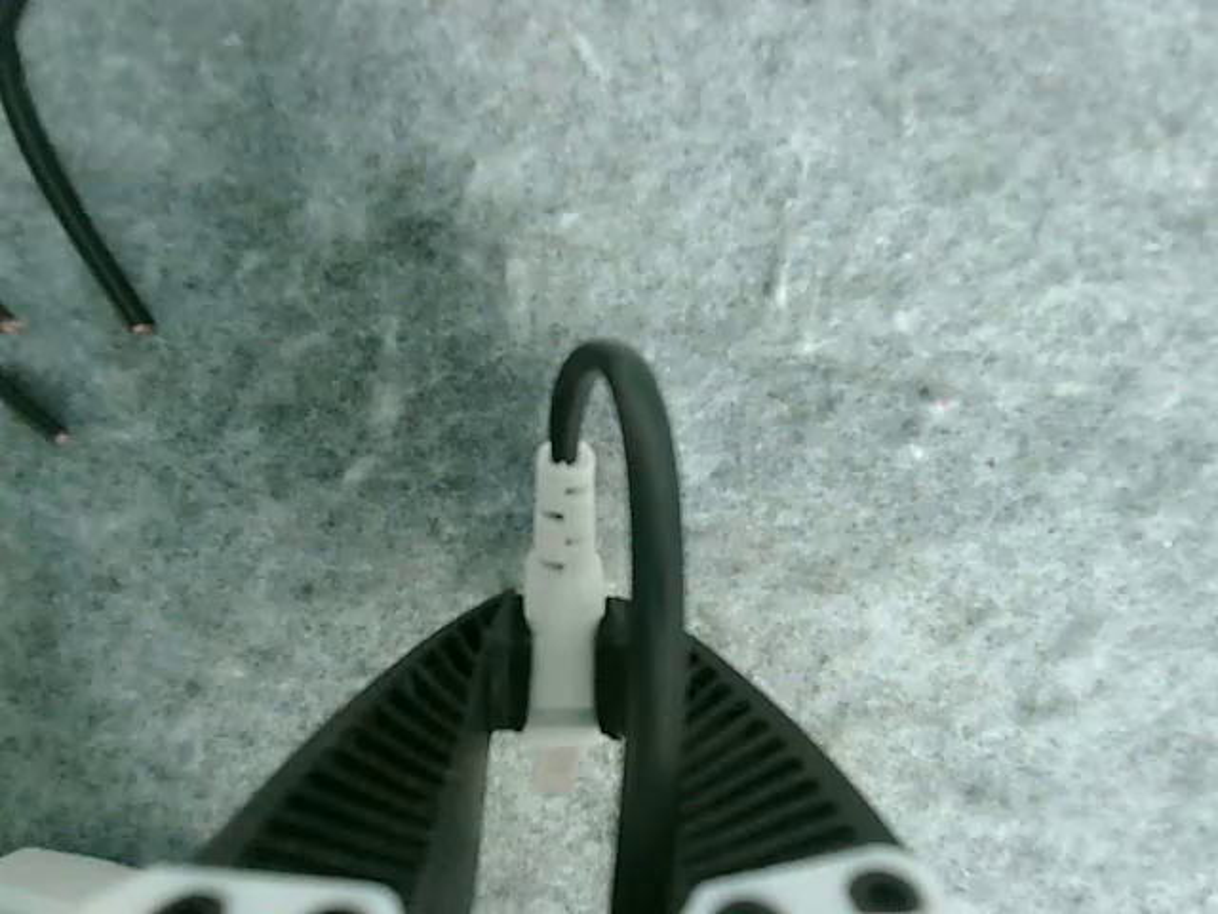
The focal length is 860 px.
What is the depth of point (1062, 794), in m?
0.151
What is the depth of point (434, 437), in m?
0.150
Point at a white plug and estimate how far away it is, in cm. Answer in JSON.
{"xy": [564, 572], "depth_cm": 12.1}
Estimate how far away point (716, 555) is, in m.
0.150
